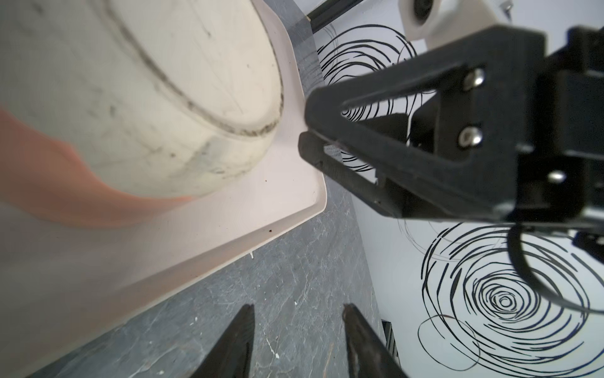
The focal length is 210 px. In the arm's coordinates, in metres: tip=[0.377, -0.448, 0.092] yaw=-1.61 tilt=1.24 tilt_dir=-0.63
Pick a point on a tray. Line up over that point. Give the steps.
Tray: pixel (80, 280)
Spot straight below the gripper: (187, 311)
Error right in the image: about -0.056 m
Error up in the image: about 0.014 m
Image right, in the arm's axes = (cos(yaw), sin(yaw)) = (cos(-1.61), sin(-1.61)) = (-0.039, -0.999)
Image up, in the arm's axes = (-sin(yaw), cos(yaw)) = (0.999, -0.039)
Move = error right * image right + error up * image up = -0.056 * (-0.039, -0.999) + 0.014 * (0.999, -0.039) = (0.016, 0.055) m
New position = tip + move = (0.377, -0.448) + (0.016, 0.055) = (0.393, -0.393) m
Length of the move = sqrt(0.016^2 + 0.055^2) = 0.057 m
Already lined up (within 0.02 m)? 0.057 >= 0.02, so no
